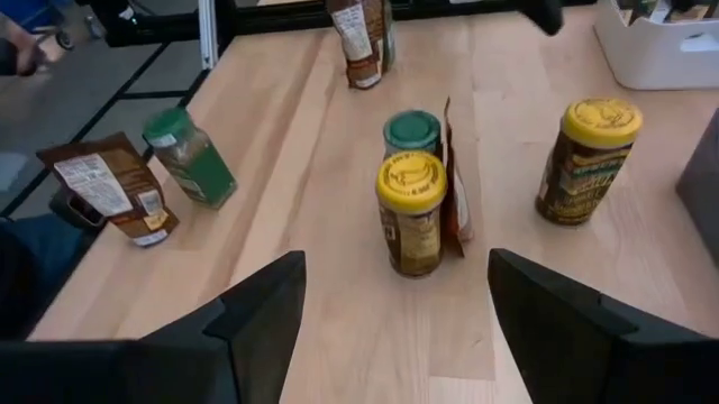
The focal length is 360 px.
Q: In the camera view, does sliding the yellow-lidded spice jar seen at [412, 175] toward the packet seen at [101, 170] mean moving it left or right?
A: left
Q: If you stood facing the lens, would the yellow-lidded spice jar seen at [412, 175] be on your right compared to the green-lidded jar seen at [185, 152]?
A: no
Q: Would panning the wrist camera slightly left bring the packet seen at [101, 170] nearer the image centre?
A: yes
